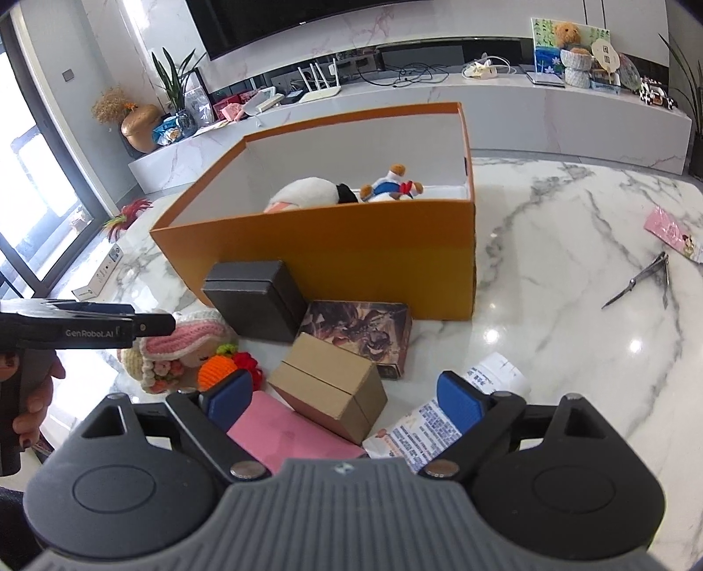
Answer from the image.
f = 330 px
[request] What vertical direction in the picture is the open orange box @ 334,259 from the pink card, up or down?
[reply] up
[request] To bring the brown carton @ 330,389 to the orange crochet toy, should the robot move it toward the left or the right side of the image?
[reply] left
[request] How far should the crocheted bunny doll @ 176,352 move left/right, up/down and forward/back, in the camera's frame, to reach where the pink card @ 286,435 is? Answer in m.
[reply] right by 0.103 / down by 0.047 / back by 0.043
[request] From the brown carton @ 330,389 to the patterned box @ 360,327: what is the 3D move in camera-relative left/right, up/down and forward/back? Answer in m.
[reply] right by 0.021 / up by 0.029 / forward by 0.067
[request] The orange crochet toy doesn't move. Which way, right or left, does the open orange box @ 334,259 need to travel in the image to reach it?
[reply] left
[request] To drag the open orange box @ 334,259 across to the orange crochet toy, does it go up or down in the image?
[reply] down
